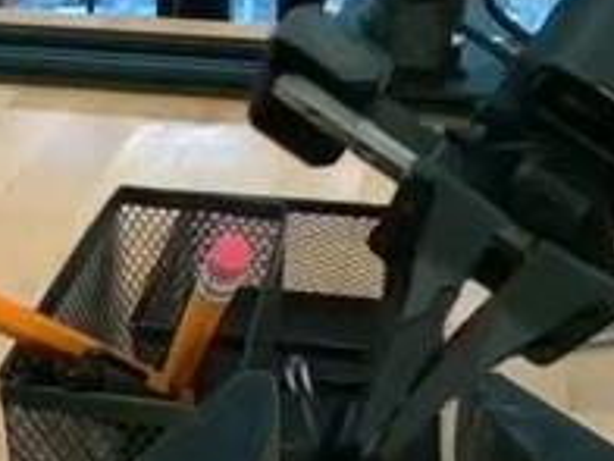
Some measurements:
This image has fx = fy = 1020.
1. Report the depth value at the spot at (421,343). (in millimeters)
299 mm.
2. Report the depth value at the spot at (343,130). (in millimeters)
321 mm.
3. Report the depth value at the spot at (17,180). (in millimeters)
548 mm.
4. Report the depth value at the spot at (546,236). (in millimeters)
305 mm.
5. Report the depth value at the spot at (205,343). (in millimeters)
257 mm.
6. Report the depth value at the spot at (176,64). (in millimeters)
677 mm.
